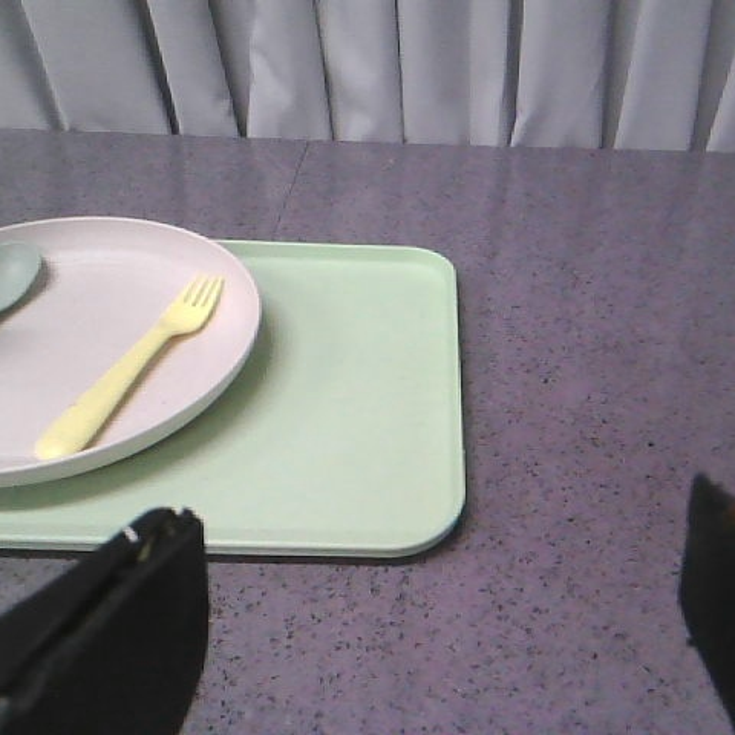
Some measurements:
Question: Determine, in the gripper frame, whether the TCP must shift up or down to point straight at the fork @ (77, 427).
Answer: You'd move down.

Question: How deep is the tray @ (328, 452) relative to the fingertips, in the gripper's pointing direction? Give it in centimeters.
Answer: 23.9 cm or so.

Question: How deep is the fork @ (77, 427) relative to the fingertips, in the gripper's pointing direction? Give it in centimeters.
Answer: 24.8 cm or so.

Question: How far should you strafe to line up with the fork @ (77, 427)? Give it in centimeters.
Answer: 18.1 cm to the left or so.

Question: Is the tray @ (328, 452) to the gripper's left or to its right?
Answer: Looks like left.

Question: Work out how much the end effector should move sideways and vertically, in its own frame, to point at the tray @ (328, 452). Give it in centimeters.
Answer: It's 5.3 cm to the left and 11.1 cm down.

